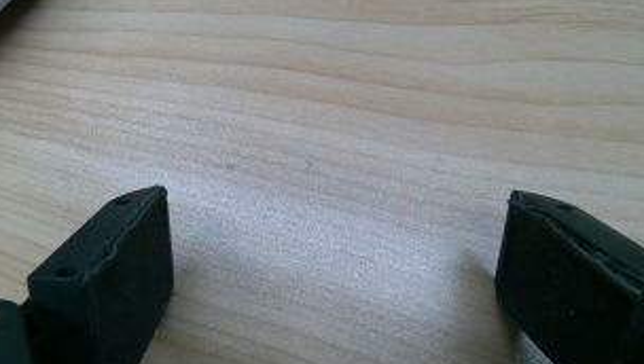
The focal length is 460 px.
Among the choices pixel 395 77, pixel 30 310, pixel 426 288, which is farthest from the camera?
pixel 395 77

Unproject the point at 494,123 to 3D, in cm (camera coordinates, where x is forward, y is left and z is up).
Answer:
(12.8, -4.7, 1.6)

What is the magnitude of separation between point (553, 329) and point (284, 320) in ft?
0.168

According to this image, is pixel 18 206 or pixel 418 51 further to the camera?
pixel 418 51

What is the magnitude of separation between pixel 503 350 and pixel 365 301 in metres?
0.030

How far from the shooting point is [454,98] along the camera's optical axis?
0.132 meters

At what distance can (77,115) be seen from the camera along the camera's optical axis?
12.3cm

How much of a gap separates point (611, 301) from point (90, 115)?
12.3 cm

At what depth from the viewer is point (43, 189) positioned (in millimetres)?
111

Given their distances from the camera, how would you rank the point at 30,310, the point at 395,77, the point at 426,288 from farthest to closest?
the point at 395,77, the point at 426,288, the point at 30,310

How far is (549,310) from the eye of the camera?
7.7 centimetres

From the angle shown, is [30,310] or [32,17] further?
[32,17]

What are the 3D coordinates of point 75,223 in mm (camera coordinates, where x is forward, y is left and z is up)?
(107, 59, -10)

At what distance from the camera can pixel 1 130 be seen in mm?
119

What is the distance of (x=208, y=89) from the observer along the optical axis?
0.130 metres

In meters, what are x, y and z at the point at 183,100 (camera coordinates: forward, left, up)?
(0.127, 0.039, 0.023)

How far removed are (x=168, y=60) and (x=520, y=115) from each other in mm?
101

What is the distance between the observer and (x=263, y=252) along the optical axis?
105 mm

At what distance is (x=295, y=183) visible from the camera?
116mm

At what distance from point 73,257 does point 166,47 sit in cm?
9.2

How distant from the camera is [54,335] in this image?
58mm

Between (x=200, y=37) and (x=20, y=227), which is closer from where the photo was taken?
(x=20, y=227)
